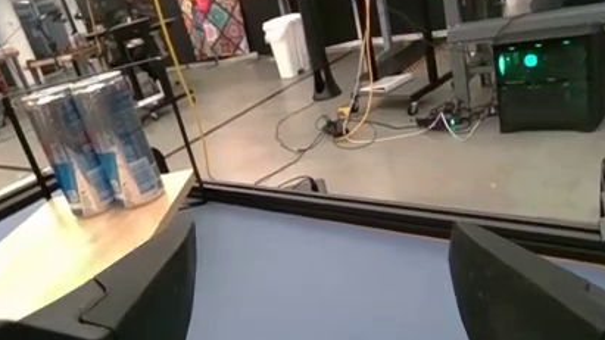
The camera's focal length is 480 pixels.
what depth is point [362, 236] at 43.8 cm
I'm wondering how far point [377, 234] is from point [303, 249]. 6.8 cm
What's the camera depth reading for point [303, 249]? 43.7 cm
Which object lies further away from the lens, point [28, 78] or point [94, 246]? point [28, 78]
